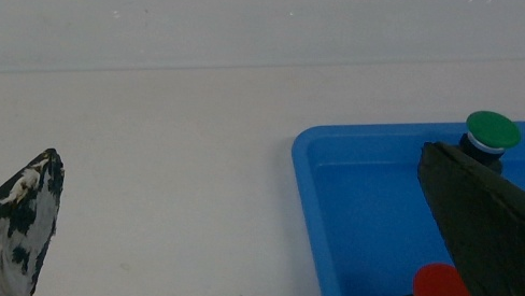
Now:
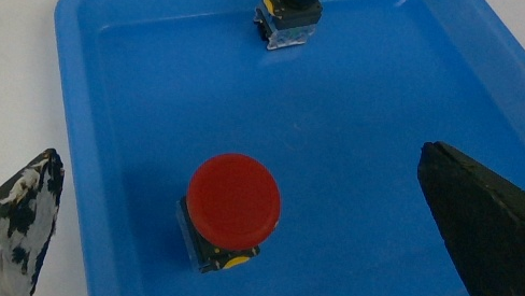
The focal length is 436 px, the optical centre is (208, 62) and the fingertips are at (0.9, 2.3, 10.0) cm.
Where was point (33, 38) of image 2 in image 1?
[270, 168]
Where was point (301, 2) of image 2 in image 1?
[483, 160]
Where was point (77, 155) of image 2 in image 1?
[318, 256]
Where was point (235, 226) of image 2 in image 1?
out of view
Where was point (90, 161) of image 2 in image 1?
[328, 263]
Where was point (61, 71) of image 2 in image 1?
[300, 193]
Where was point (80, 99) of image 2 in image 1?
[315, 216]
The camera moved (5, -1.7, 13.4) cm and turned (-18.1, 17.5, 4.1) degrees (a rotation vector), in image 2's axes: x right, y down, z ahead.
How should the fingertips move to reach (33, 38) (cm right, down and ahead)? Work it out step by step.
In image 1: (270, 168)
Lens distortion: small
With the camera's turn undone = (270, 168) rotated by (18.1, -17.5, -4.1) degrees = (137, 28)
Parallax in x = 137 - 33 = 104 px
Pixels from centre = 137 - 208 = -71 px
Depth = (focal length · move right - pixels from centre · move ahead) / parallax = (436 · 5 - (-71) · 13.4) / 104 = (2180 - (-951.4)) / 104 = 3131.4 / 104 = 30.1 cm
Right of the camera = (x - centre x) · depth / focal length = (33 - 208) · 30.1 / 436 = -12.1 cm
Down from the camera = (y - centre y) · depth / focal length = (38 - 62) · 30.1 / 436 = -1.7 cm
From the fingertips = (right, down, depth) - fingertips = (-12.1, -1.7, 30.1) - (0.9, 2.3, 10.0) = (-13.0, -4.0, 20.1) cm
Would the fingertips close on that exact spot? no
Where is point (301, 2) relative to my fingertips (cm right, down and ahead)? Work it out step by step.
In image 1: (483, 160)
Lens distortion: small, but the point shifts too little to triangulate reliably
Depth ≈ 28.5 cm
Right of the camera = (x - centre x) · depth / focal length = (301 - 208) · 28.5 / 436 = 6.1 cm
Down from the camera = (y - centre y) · depth / focal length = (2 - 62) · 28.5 / 436 = -3.9 cm
From the fingertips = (right, down, depth) - fingertips = (6.1, -3.9, 28.5) - (0.9, 2.3, 10.0) = (5.2, -6.2, 18.5) cm
Would the fingertips close on that exact spot? no
